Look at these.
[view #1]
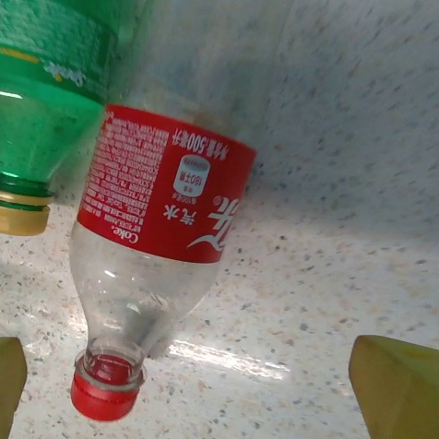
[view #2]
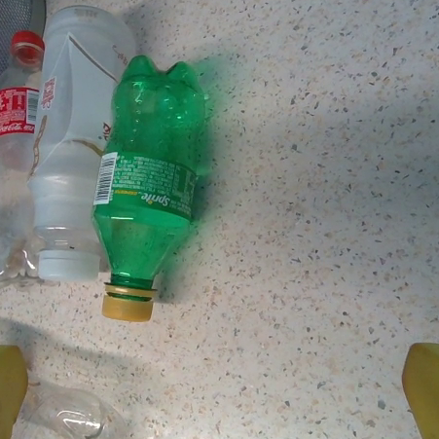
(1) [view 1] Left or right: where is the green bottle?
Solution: left
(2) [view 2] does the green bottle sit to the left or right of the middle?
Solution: left
